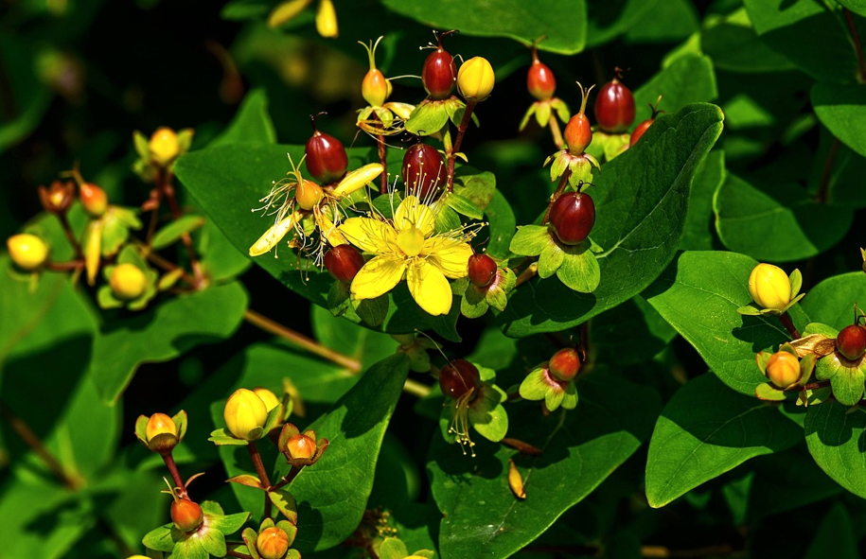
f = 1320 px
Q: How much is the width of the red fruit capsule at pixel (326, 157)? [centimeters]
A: 0.7 centimetres
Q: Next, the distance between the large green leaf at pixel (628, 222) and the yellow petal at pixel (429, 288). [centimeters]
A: 3.7 centimetres
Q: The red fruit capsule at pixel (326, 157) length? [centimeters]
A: 1.2 centimetres
